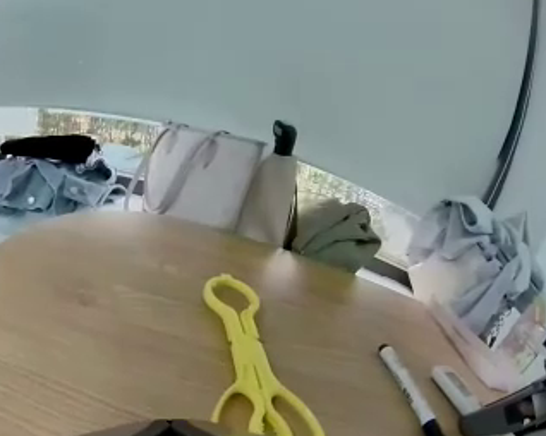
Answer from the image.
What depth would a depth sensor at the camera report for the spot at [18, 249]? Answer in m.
Around 0.194 metres.
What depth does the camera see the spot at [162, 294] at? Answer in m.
Around 0.231 metres.
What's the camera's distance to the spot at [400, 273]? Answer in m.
Around 0.964 metres.
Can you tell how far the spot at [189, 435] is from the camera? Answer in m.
Around 0.069 metres.
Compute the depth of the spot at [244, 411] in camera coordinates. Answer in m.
Around 0.143 metres.
